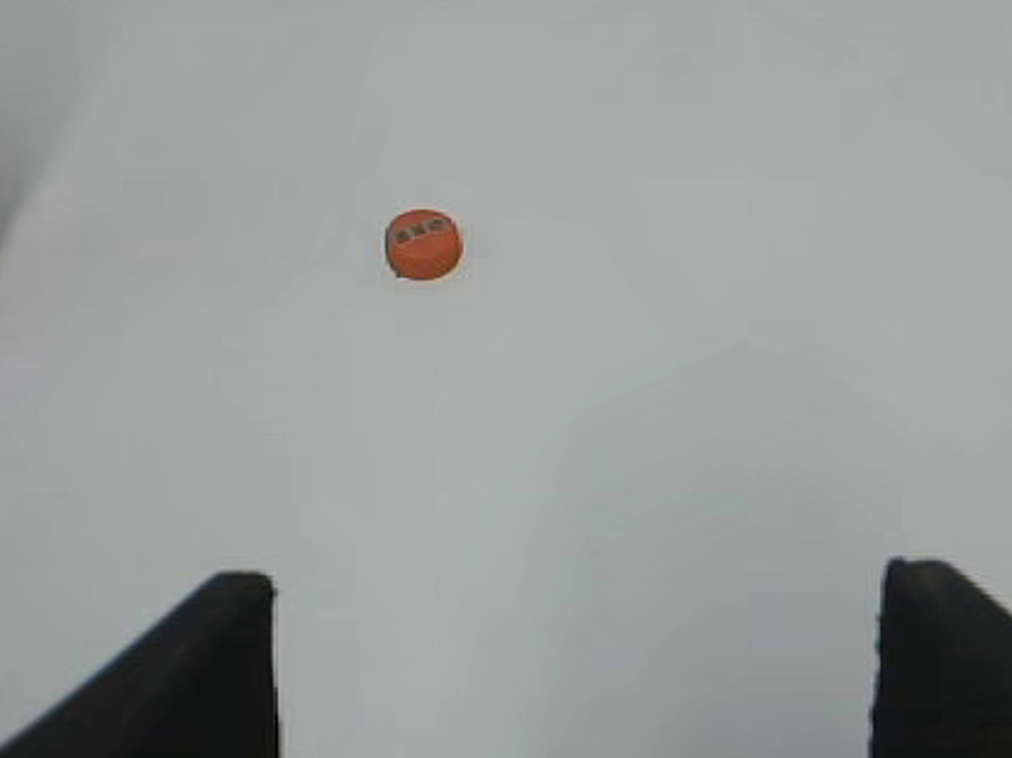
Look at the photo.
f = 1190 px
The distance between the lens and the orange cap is 47.2 cm.
